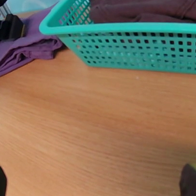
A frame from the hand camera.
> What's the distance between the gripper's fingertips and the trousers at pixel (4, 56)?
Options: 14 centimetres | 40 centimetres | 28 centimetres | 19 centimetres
40 centimetres
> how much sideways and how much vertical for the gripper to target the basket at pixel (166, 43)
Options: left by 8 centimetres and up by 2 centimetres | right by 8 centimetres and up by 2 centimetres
right by 8 centimetres and up by 2 centimetres
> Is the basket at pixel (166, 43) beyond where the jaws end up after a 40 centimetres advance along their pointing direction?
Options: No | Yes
No
